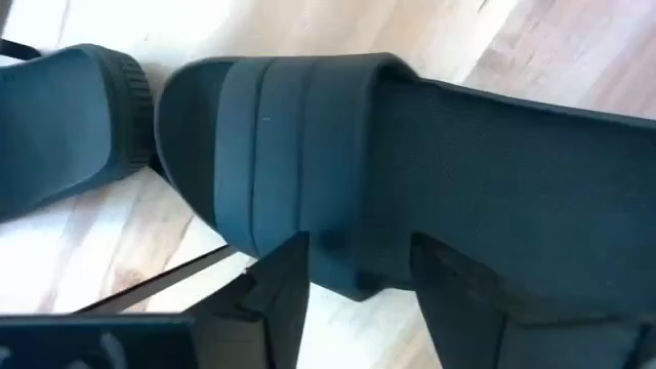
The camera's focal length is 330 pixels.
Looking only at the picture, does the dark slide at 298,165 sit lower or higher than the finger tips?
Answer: Higher.
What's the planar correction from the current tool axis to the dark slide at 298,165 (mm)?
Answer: Left by 21 mm, up by 24 mm.
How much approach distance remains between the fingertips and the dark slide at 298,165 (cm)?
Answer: Approx. 1.3 cm.
